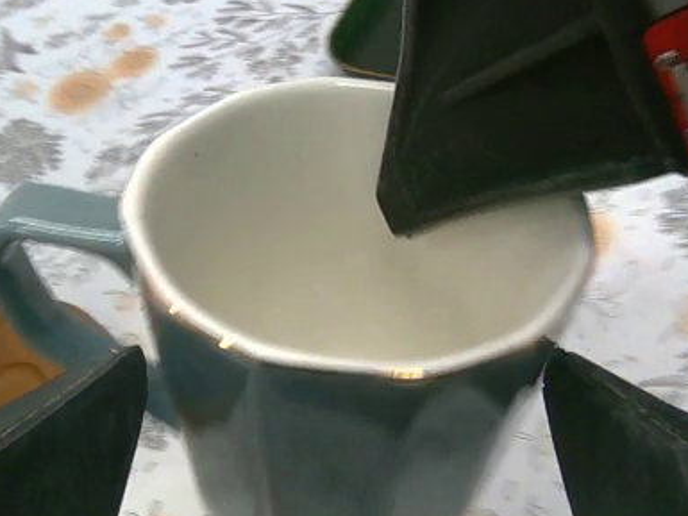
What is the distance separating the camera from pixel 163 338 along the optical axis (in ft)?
0.386

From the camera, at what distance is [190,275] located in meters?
0.144

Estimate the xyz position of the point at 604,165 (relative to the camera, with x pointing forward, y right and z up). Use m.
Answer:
(0.111, 0.041, 0.015)

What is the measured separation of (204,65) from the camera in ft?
1.507

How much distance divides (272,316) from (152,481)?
177 mm

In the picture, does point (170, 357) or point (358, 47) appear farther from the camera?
point (358, 47)

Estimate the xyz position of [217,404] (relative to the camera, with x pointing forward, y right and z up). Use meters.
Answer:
(0.118, -0.021, -0.025)

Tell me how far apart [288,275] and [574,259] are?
0.071 meters

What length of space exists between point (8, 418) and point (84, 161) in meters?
0.351

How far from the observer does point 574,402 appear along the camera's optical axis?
0.431 ft

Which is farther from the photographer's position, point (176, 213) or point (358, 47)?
point (358, 47)

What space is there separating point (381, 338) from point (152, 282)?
79 mm

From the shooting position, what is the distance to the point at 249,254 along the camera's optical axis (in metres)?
0.162

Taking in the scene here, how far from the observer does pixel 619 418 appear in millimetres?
110

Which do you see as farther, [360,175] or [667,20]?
[360,175]

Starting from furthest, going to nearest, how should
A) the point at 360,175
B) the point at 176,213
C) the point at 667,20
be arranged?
the point at 360,175
the point at 176,213
the point at 667,20

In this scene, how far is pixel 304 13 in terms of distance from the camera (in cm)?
47.3

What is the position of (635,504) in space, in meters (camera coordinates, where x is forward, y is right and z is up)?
(0.103, 0.044, -0.037)

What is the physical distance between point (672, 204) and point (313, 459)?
29.1 centimetres

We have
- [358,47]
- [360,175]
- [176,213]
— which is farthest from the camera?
[358,47]

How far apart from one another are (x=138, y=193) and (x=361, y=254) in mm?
68

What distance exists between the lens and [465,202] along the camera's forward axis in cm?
14.3

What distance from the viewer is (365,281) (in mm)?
177
